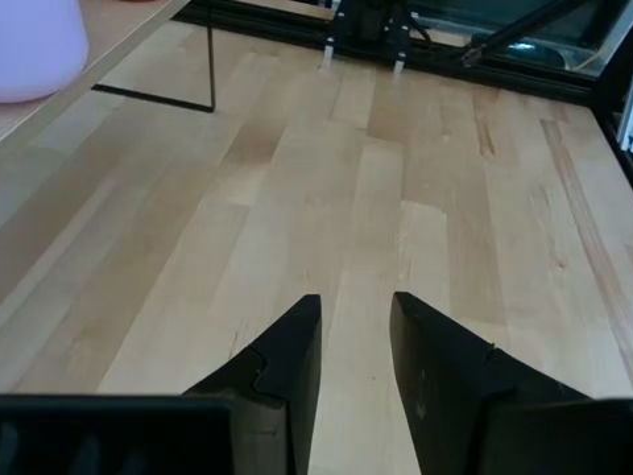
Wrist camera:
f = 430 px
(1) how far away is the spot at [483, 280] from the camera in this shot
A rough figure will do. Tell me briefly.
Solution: 38 centimeters.
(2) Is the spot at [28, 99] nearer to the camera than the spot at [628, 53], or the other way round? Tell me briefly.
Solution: It's the spot at [28, 99].
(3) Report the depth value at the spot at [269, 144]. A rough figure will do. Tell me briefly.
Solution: Roughly 48 centimeters.
